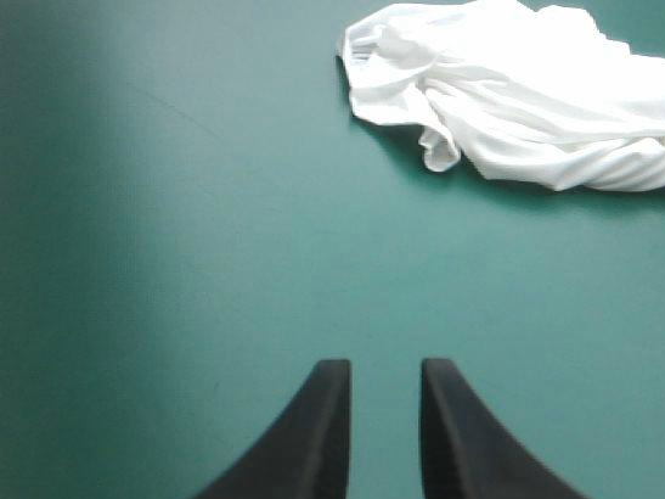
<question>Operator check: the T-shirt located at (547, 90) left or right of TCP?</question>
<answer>right</answer>
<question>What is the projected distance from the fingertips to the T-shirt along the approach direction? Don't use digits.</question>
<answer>thirty-nine centimetres</answer>
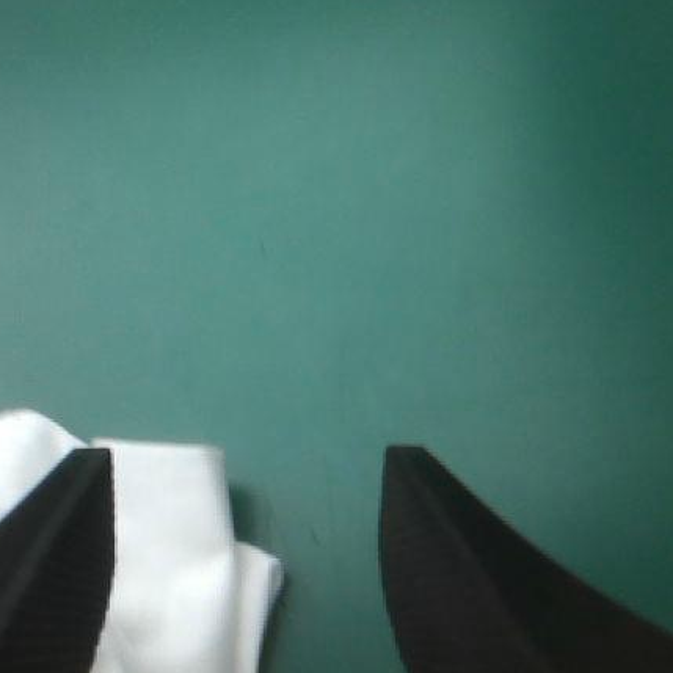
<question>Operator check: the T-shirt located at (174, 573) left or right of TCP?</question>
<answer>left</answer>
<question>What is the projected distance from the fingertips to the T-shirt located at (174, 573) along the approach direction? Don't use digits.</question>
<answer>four centimetres</answer>
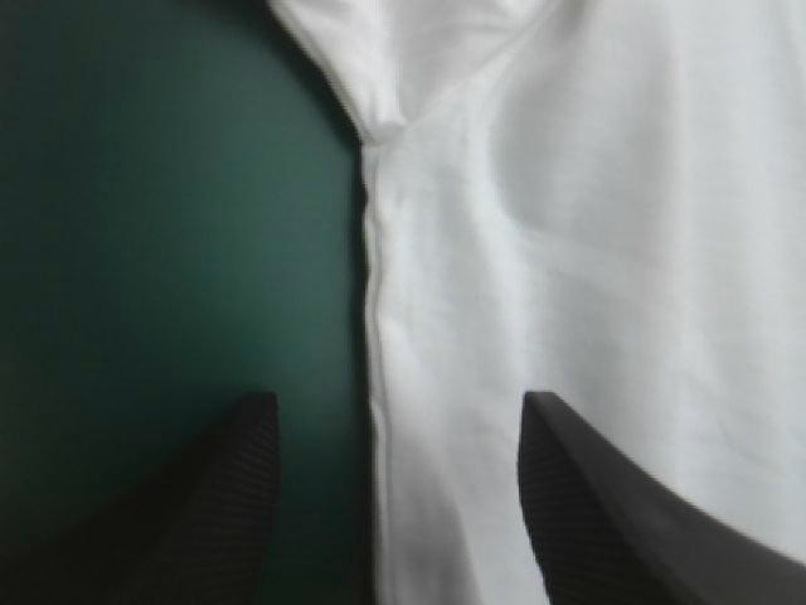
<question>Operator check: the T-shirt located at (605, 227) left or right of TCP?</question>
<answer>right</answer>
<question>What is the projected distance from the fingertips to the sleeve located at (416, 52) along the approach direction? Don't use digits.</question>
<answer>six centimetres</answer>
